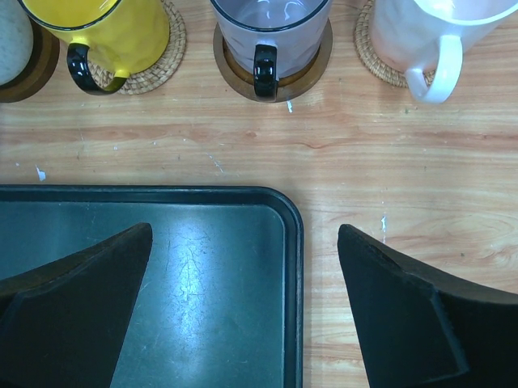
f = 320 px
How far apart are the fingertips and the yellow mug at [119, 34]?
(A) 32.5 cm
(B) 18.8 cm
B
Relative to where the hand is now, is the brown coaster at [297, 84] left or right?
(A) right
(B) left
A
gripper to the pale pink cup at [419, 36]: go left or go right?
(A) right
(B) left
A
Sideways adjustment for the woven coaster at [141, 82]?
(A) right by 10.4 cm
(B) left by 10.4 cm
B
